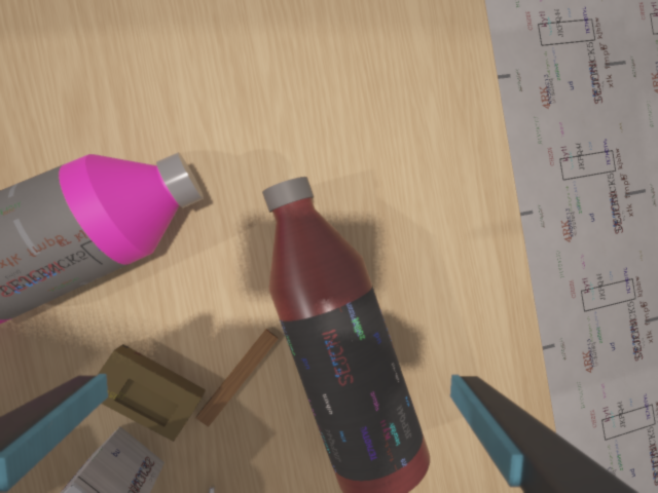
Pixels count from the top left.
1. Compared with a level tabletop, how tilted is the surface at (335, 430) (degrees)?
44
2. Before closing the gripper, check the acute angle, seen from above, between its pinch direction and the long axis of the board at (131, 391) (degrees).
32
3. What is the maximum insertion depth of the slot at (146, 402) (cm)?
0.4
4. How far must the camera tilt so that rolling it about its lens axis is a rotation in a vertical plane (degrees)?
80
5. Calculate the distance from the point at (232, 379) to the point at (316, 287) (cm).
10.3
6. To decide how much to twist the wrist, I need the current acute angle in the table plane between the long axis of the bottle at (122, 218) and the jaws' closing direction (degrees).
27
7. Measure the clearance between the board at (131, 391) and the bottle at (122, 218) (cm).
4.4
